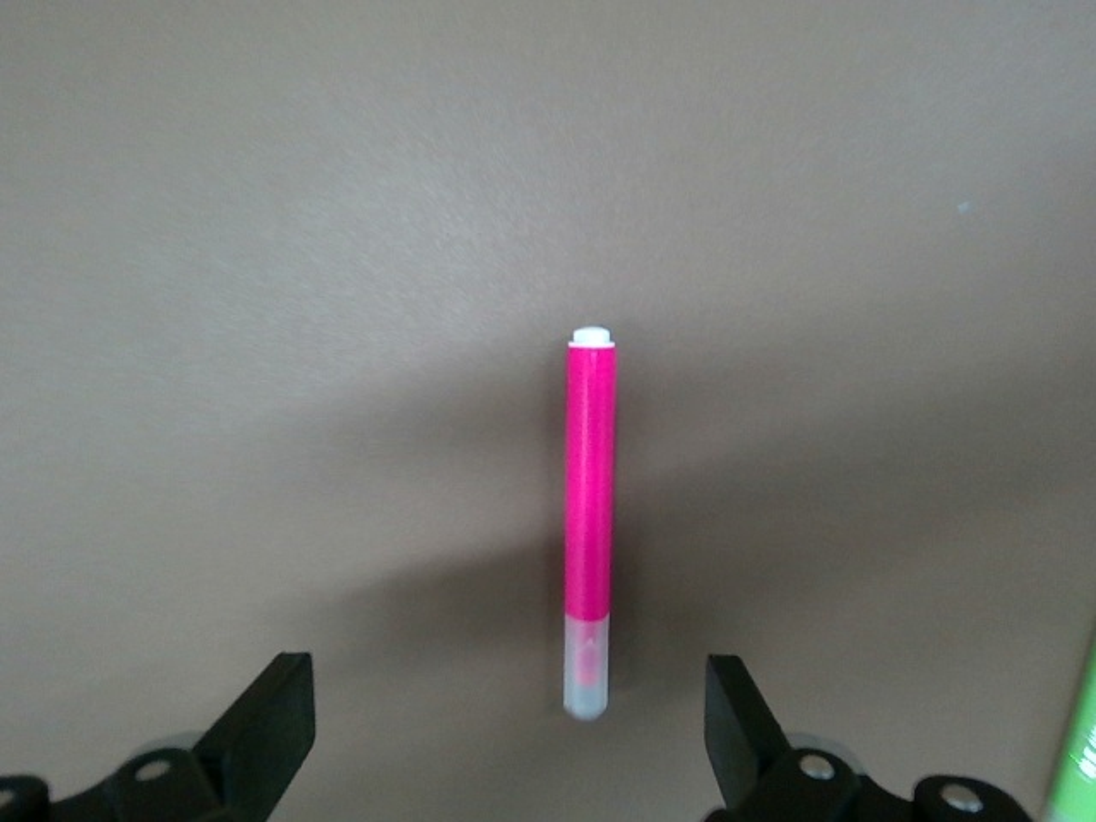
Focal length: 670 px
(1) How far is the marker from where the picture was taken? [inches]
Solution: 8
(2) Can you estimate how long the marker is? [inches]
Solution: 5
